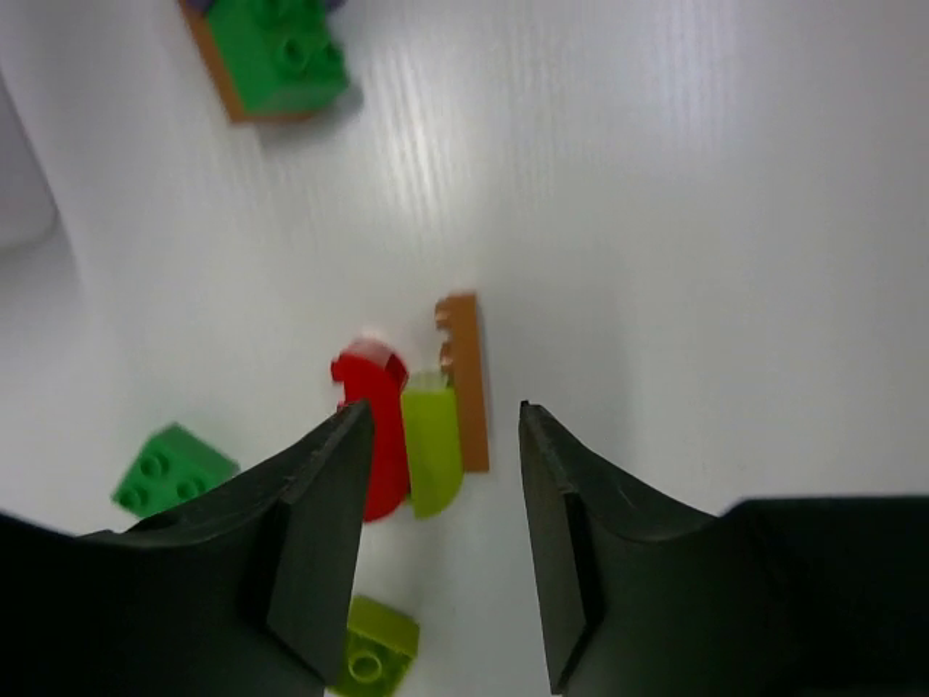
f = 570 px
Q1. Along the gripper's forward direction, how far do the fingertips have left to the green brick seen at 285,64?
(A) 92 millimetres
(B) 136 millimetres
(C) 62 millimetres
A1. A

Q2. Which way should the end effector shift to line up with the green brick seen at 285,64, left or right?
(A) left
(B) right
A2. A

